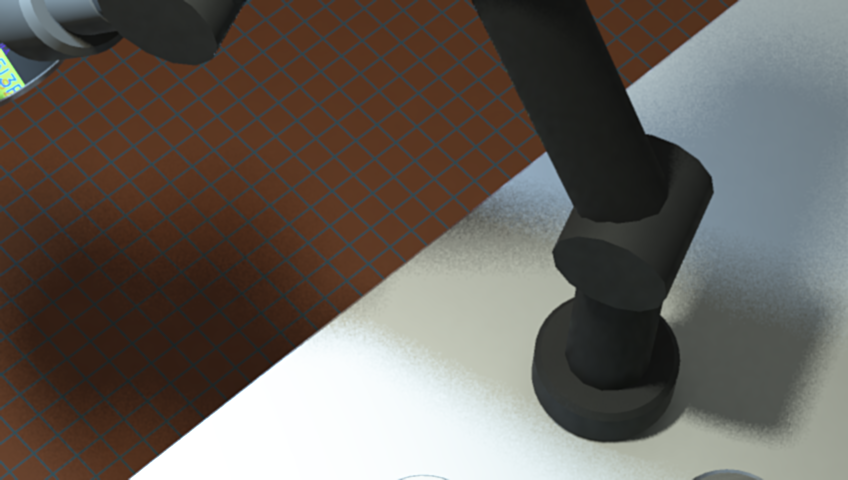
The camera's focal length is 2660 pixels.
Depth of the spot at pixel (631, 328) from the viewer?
1.58 m, roughly.

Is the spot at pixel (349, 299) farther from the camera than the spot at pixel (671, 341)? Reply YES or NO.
YES.

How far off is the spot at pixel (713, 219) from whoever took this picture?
Somewhere near 1.75 m.

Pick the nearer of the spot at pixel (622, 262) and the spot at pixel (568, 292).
The spot at pixel (622, 262) is nearer.

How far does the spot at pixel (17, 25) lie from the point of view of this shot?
1.51 m or so.

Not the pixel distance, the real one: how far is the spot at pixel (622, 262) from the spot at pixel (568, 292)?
About 0.24 m, straight-line.

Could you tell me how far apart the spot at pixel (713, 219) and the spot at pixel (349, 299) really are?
They're about 0.84 m apart.

